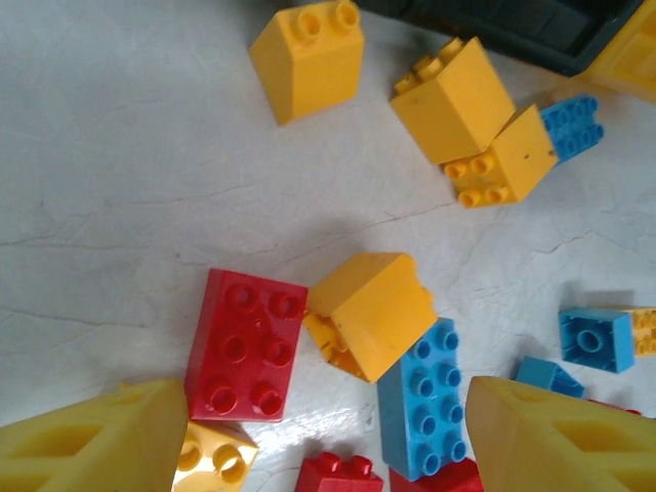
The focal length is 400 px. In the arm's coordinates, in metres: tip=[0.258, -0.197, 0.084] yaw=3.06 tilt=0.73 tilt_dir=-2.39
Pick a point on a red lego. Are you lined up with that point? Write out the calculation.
Red lego: at (251, 315)
Where the gripper would land if it went straight down: (252, 361)
Error right in the picture ≈ 0.000 m
Error up in the picture ≈ 0.016 m
Picture right, in the arm's axes = (cos(yaw), sin(yaw)) = (cos(3.06), sin(3.06)) = (-0.997, 0.082)
Picture up, in the arm's axes = (-sin(yaw), cos(yaw)) = (-0.082, -0.997)
Move = error right × picture right + error up × picture up = 0.000 × (-0.997, 0.082) + 0.016 × (-0.082, -0.997) = (-0.001, -0.016) m
Goal = tip + move = (0.258, -0.197) + (-0.001, -0.016) = (0.257, -0.213) m
Length of the move = √((-0.001)² + (-0.016)²) = 0.016 m
Lined up (within 0.02 m)? 0.016 < 0.02, so yes
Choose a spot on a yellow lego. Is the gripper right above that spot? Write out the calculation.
Yellow lego: at (370, 310)
Where the gripper would land if it went straight down: (252, 361)
Error right in the picture ≈ 0.039 m
Error up in the picture ≈ 0.016 m
Picture right, in the arm's axes = (cos(yaw), sin(yaw)) = (cos(3.06), sin(3.06)) = (-0.997, 0.082)
Picture up, in the arm's axes = (-sin(yaw), cos(yaw)) = (-0.082, -0.997)
Move = error right × picture right + error up × picture up = 0.039 × (-0.997, 0.082) + 0.016 × (-0.082, -0.997) = (-0.040, -0.013) m
Goal = tip + move = (0.258, -0.197) + (-0.040, -0.013) = (0.218, -0.210) m
Length of the move = √((-0.040)² + (-0.013)²) = 0.042 m
Lined up (within 0.02 m)? 0.042 ≥ 0.02, so no
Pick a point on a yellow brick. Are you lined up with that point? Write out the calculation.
Yellow brick: at (454, 105)
Where the gripper would land if it went straight down: (252, 361)
Error right in the picture ≈ 0.080 m
Error up in the picture ≈ 0.097 m
Picture right, in the arm's axes = (cos(yaw), sin(yaw)) = (cos(3.06), sin(3.06)) = (-0.997, 0.082)
Picture up, in the arm's axes = (-sin(yaw), cos(yaw)) = (-0.082, -0.997)
Move = error right × picture right + error up × picture up = 0.080 × (-0.997, 0.082) + 0.097 × (-0.082, -0.997) = (-0.088, -0.090) m
Goal = tip + move = (0.258, -0.197) + (-0.088, -0.090) = (0.170, -0.287) m
Length of the move = √((-0.088)² + (-0.090)²) = 0.126 m
Lined up (within 0.02 m)? 0.126 ≥ 0.02, so no
